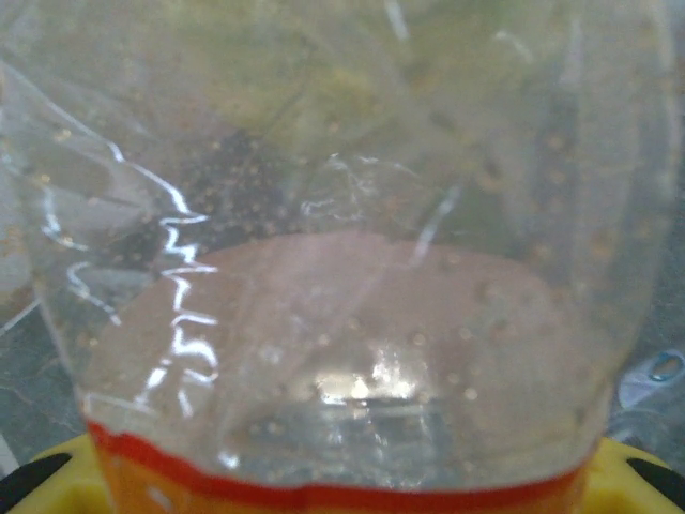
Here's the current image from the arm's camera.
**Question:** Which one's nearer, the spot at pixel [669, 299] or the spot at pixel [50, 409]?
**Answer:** the spot at pixel [669, 299]

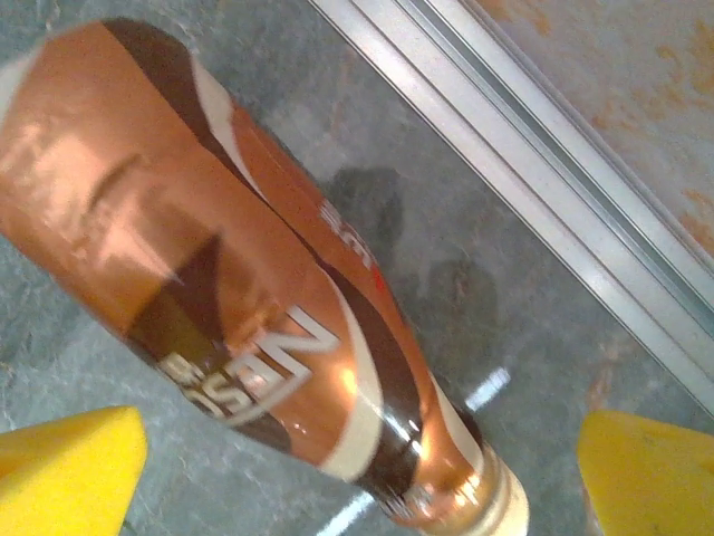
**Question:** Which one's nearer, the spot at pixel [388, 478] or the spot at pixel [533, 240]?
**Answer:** the spot at pixel [388, 478]

